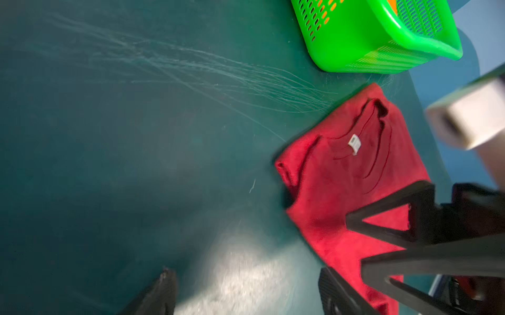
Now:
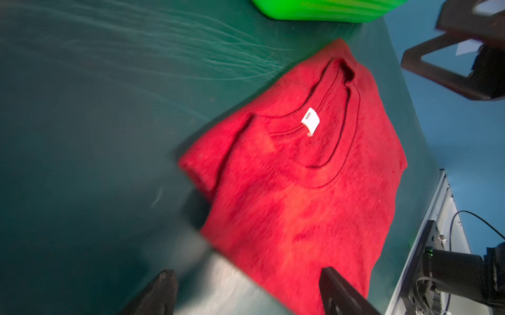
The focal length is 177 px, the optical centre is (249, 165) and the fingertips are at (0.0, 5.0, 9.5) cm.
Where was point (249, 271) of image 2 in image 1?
[316, 245]
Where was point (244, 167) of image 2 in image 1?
[315, 171]
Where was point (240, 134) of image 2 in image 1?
[312, 148]
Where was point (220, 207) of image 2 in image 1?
[301, 196]
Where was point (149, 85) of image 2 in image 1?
[250, 113]
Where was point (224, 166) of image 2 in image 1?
[302, 168]
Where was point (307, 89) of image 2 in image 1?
[352, 121]
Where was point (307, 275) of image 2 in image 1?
[354, 259]
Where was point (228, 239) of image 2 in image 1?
[305, 218]
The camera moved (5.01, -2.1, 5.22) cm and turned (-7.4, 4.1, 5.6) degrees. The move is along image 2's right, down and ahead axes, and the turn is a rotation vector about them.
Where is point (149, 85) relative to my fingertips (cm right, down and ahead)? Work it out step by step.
Same point in image 1: (250, 113)
Lens distortion: small
Without the rotation = (250, 113) rotated by (7.4, -4.1, -5.6) degrees = (231, 88)
Disparity in x = 231 - 149 = 82 px
Pixels from centre = 231 - 249 = -18 px
Depth = (focal length * move right - pixels from centre * move ahead) / disparity = (177 * 5.01 - (-18) * 5.22) / 82 = (886.77 - (-93.96)) / 82 = 980.73 / 82 = 12.0 cm
Right of the camera ≈ -6.9 cm
Down from the camera ≈ -5.1 cm
Offset = (right, down, depth) - fingertips = (-6.9, -5.1, 12.0) - (0.0, 5.0, 9.5) = (-6.9, -10.1, 2.5) cm
Between the fingers? no
